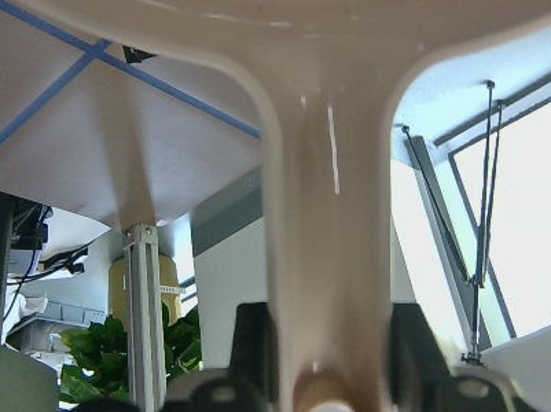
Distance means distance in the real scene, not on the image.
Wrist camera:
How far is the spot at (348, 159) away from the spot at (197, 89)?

45.7 cm

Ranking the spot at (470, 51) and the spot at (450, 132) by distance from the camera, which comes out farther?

The spot at (450, 132)

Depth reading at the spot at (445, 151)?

222.3 cm

